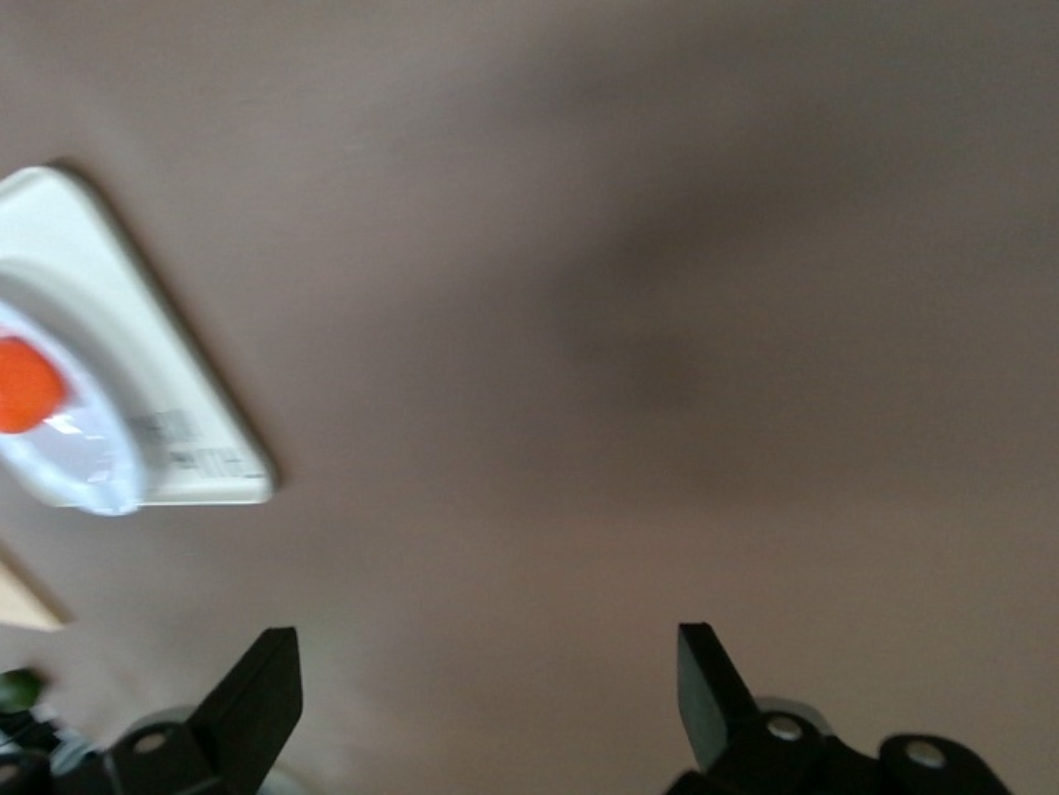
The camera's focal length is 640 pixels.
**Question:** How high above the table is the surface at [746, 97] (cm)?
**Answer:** 0.0 cm

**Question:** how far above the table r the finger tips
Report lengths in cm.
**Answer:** 17.4 cm

